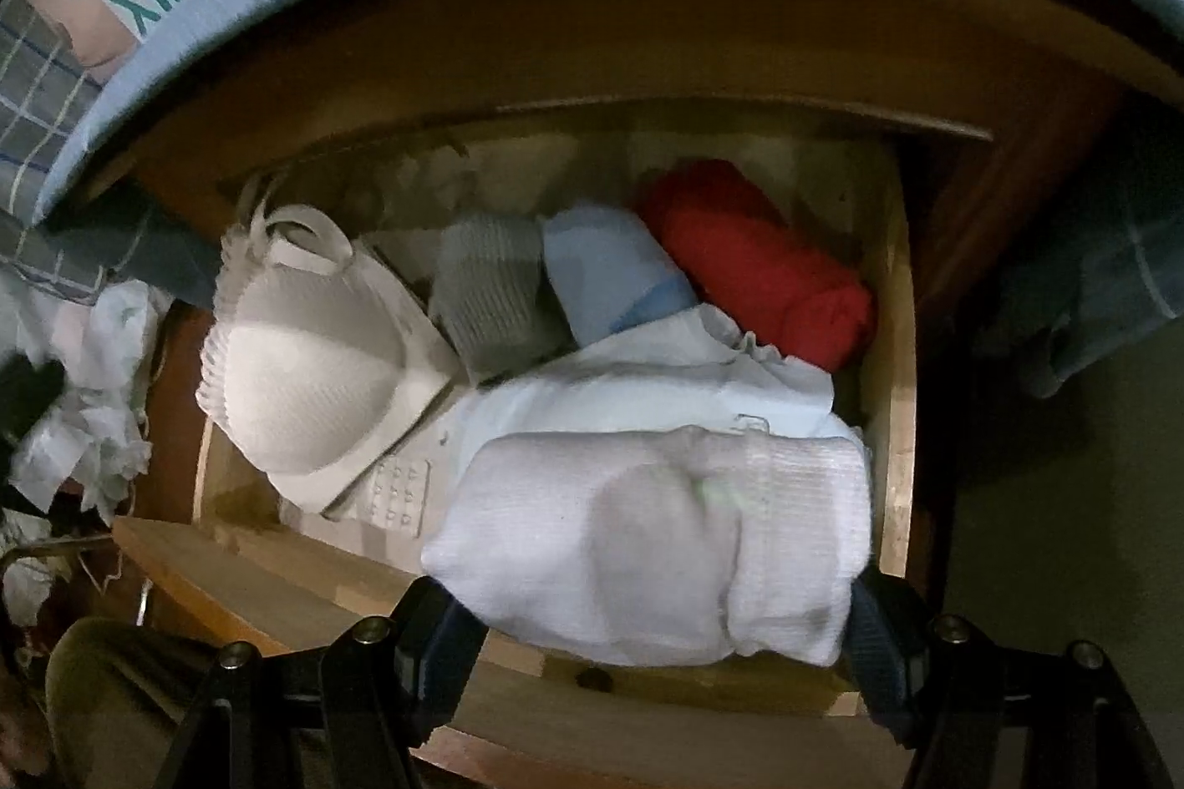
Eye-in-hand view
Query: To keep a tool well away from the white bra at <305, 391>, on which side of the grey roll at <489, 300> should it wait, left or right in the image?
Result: right
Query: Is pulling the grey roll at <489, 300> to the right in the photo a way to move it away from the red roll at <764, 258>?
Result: no
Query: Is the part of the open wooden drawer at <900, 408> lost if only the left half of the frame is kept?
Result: yes
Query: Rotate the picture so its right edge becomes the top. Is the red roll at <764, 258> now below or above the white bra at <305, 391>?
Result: above
